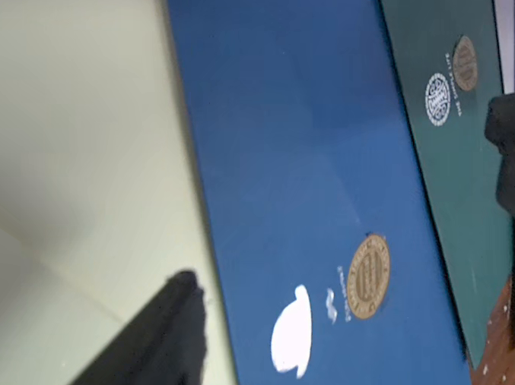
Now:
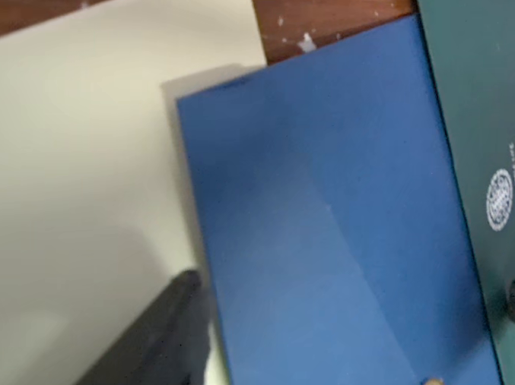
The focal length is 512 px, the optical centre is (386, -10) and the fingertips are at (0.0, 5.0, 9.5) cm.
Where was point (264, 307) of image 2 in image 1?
[229, 124]
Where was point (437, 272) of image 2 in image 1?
[381, 143]
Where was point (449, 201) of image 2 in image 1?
[390, 87]
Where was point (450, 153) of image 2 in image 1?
[390, 46]
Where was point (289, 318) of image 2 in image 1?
[251, 141]
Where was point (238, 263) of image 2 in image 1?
[207, 82]
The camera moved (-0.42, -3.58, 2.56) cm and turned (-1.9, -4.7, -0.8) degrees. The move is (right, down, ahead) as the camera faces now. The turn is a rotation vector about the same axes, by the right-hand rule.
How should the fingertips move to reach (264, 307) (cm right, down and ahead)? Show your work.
Same point in image 1: (229, 124)
Lens distortion: small
With the camera's turn undone = (229, 124) rotated by (1.9, 4.7, 0.8) degrees = (273, 102)
Disparity in y = 102 − 307 = -205 px
Pixels from centre = 102 − (-10) = 112 px
Depth = (focal length × move down − pixels from centre × move ahead) / disparity = (512 × (-3.58) − 112 × 2.56) / (-205) = (-1832.96 − 286.72) / (-205) = -2119.68 / (-205) = 10.3 cm
Right of the camera ≈ -2.5 cm
Down from the camera ≈ 5.9 cm
Offset = (right, down, depth) − fingertips = (-2.5, 5.9, 10.3) − (0.0, 5.0, 9.5) = (-2.5, 0.9, 0.8) cm
Between the fingers? maybe
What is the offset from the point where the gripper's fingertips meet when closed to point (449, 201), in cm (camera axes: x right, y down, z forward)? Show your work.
Same point in image 1: (390, 87)
Lens distortion: small
With the camera's turn undone = (390, 87) rotated by (1.9, 4.7, 0.8) degrees = (431, 70)
Disparity in y = 70 − 201 = -131 px
Pixels from centre = 70 − (-10) = 80 px
Depth = (focal length × move down − pixels from centre × move ahead) / disparity = (512 × (-3.58) − 80 × 2.56) / (-131) = (-1832.96 − 204.8) / (-131) = -2037.76 / (-131) = 15.6 cm
Right of the camera ≈ 1.9 cm
Down from the camera ≈ 6.0 cm
Offset = (right, down, depth) − fingertips = (1.9, 6.0, 15.6) − (0.0, 5.0, 9.5) = (1.9, 1.0, 6.1) cm
Between the fingers? no
